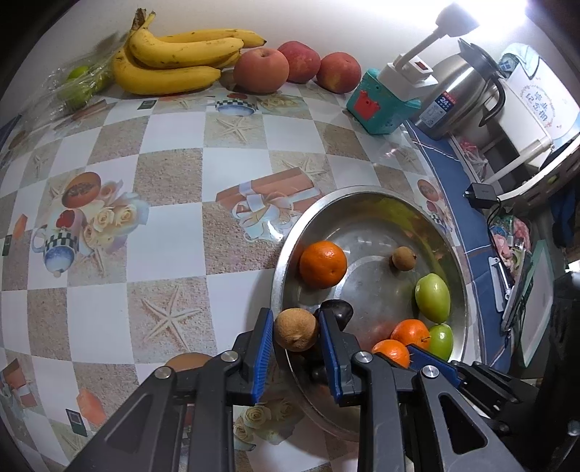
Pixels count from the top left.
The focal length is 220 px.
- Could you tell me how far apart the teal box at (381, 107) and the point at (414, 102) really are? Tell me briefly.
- Just about 0.052 m.
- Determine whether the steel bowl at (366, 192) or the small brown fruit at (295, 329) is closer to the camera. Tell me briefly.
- Looks like the small brown fruit.
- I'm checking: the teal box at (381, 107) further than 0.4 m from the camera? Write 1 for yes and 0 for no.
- 0
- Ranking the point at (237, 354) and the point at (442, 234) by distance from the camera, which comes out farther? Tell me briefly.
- The point at (442, 234) is further.
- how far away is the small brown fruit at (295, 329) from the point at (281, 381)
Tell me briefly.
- About 0.067 m, straight-line.
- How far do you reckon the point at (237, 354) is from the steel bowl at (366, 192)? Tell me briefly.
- I get 0.173 m.
